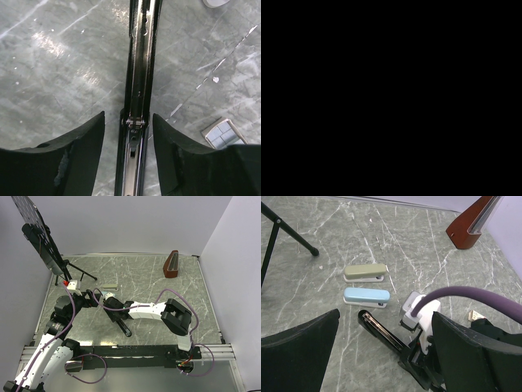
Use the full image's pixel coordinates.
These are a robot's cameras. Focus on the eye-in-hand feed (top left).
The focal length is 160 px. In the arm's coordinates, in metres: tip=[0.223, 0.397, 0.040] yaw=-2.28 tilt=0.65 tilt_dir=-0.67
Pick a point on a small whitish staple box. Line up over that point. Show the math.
Small whitish staple box: at (222, 133)
Going straight down, the gripper lands at: (127, 117)
Offset right in the picture ≈ 0.102 m
Offset up in the picture ≈ -0.025 m
Picture right, in the arm's axes = (cos(yaw), sin(yaw)) = (cos(-2.28), sin(-2.28)) = (-0.651, -0.759)
Picture up, in the arm's axes = (-sin(yaw), cos(yaw)) = (0.759, -0.651)
Move = offset right · picture right + offset up · picture up = 0.102 · (-0.651, -0.759) + (-0.025) · (0.759, -0.651) = (-0.085, -0.061) m
Goal = tip + move = (0.223, 0.397) + (-0.085, -0.061) = (0.138, 0.336) m
Length of the move = √((-0.085)² + (-0.061)²) = 0.105 m
Already lined up (within 0.02 m)? 0.105 ≥ 0.02, so no
